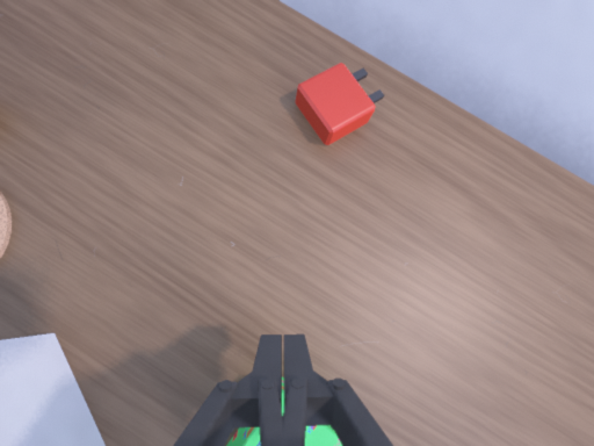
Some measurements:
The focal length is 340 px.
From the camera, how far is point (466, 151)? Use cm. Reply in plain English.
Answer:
Maybe 27 cm.
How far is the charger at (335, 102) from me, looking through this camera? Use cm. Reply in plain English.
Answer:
The charger at (335, 102) sits about 24 cm away.
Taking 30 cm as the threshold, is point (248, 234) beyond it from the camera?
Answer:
No.
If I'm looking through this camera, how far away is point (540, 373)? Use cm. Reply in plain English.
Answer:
Estimated at 24 cm.
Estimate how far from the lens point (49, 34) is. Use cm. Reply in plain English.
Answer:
Roughly 26 cm from the viewpoint.
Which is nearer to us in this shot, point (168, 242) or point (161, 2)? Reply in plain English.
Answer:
The nearer one is point (168, 242).
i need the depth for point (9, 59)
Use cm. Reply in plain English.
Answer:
Maybe 25 cm.
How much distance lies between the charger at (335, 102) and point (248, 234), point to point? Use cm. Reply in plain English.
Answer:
Somewhere around 11 cm.
